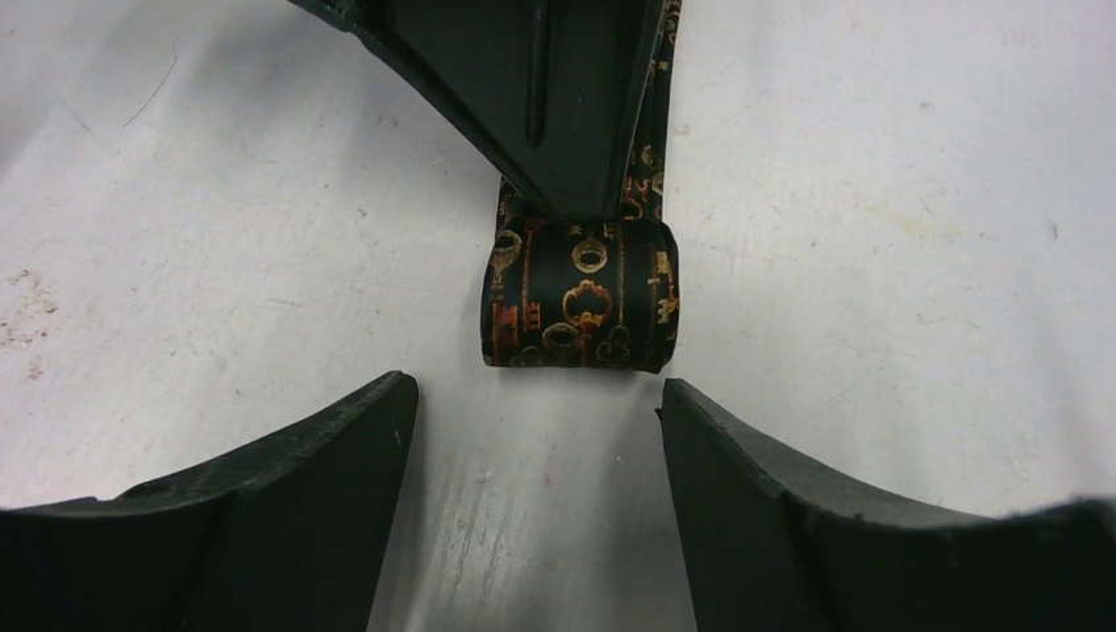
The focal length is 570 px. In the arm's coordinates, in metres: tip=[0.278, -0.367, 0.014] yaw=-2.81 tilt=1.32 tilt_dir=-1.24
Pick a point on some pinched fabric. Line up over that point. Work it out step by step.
Pinched fabric: pixel (579, 306)
Going straight down, the gripper lands at: (535, 387)
Offset right in the image ≈ 0.010 m
Offset up in the image ≈ 0.011 m
Image right, in the arm's axes = (cos(yaw), sin(yaw)) = (cos(-2.81), sin(-2.81)) = (-0.946, -0.326)
Image up, in the arm's axes = (-sin(yaw), cos(yaw)) = (0.326, -0.946)
Move = offset right * image right + offset up * image up = 0.010 * (-0.946, -0.326) + 0.011 * (0.326, -0.946) = (-0.006, -0.014) m
Target = tip + move = (0.278, -0.367) + (-0.006, -0.014) = (0.272, -0.381) m
Distance to move = sqrt((-0.006)^2 + (-0.014)^2) = 0.015 m
Lined up before moving (within 0.02 m)? 0.015 < 0.02, so yes
